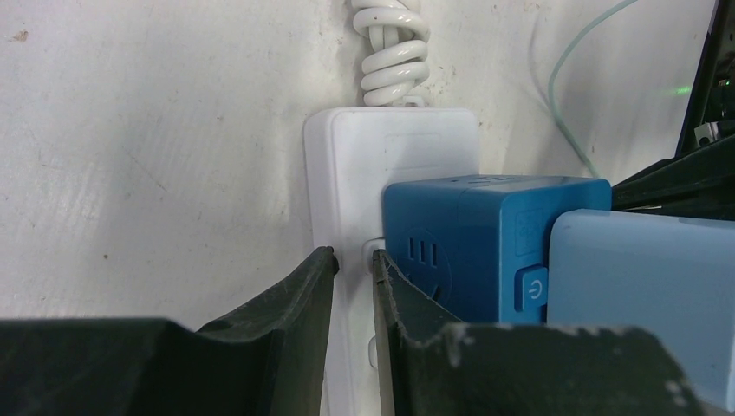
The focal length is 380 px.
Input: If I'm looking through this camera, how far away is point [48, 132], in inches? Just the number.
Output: 4.9
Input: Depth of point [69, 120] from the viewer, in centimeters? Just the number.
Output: 12.6
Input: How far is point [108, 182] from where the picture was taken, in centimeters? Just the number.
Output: 13.3
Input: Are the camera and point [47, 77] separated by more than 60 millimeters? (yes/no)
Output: Yes
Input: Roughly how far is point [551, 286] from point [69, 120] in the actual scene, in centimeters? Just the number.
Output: 16.5
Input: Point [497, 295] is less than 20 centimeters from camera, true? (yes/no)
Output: Yes
